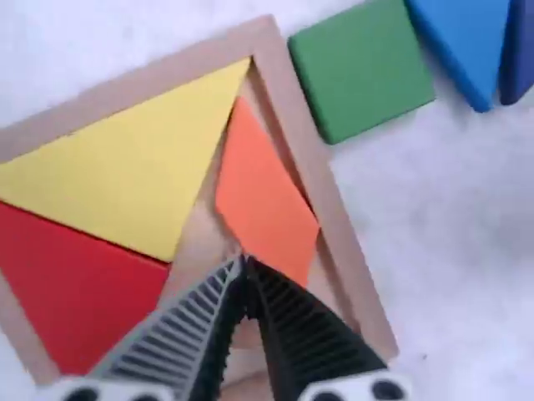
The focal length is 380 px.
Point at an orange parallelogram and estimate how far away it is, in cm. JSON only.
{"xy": [263, 208], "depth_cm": 11.9}
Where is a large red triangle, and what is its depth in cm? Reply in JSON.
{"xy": [76, 292], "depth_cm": 12.0}
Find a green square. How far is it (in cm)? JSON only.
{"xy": [359, 68], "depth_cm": 10.9}
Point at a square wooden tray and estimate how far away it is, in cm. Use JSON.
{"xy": [334, 217], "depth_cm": 12.0}
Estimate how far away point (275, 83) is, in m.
0.111
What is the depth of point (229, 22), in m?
0.112
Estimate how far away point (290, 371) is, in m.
0.083
